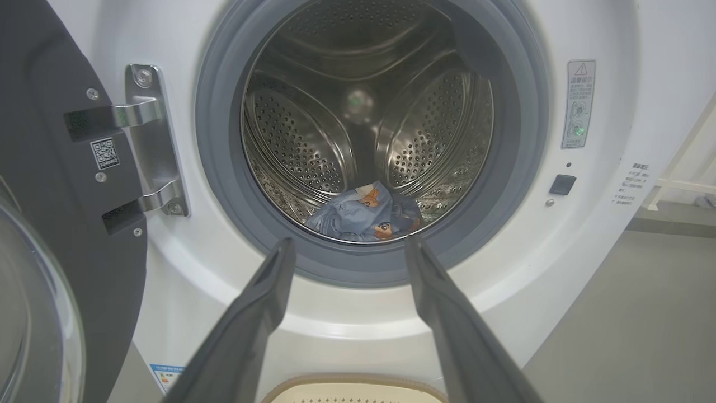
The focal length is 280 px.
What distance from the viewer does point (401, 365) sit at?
389 mm

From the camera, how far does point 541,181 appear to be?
277 mm

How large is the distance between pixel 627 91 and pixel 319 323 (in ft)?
1.340

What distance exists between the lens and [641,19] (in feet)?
0.630

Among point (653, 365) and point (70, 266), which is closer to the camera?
point (70, 266)

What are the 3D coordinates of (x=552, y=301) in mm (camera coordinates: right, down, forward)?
(250, 138, 343)

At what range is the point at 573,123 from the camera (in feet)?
0.814

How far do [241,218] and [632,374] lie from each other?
33.79 inches

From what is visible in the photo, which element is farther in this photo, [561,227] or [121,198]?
[561,227]

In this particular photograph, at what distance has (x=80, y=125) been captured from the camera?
166 millimetres

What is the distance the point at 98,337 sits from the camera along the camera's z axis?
0.670ft

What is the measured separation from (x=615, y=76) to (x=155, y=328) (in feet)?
1.868

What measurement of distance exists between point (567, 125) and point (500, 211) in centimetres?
10.2

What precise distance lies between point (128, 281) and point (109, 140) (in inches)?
4.76

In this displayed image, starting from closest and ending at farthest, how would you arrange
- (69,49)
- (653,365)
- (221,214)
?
(69,49) < (221,214) < (653,365)

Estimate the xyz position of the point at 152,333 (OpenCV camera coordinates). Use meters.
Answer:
(-0.271, 0.185, 0.352)

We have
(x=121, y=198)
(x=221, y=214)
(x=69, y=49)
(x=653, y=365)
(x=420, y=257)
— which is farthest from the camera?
(x=653, y=365)

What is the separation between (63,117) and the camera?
154 millimetres

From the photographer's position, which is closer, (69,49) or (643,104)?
(69,49)

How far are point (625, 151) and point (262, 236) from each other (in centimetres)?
36.5

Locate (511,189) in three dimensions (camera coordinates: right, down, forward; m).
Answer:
(0.157, -0.005, 0.278)

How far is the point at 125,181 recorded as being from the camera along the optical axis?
0.671 feet

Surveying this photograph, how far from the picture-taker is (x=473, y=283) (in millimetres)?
345
